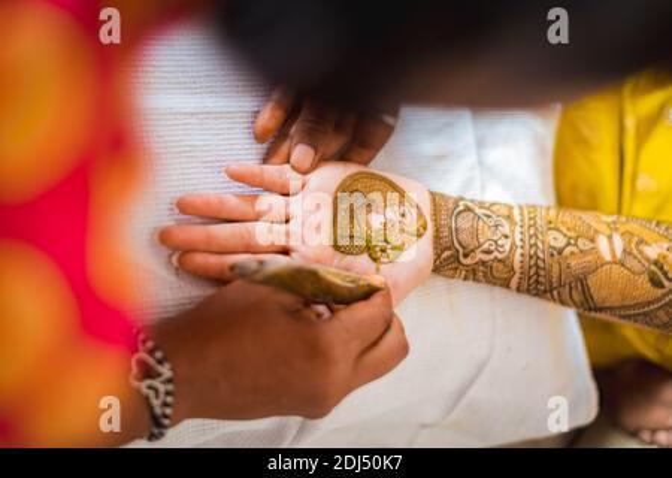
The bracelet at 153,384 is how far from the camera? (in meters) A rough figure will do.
0.71
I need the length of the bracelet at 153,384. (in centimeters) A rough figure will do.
6
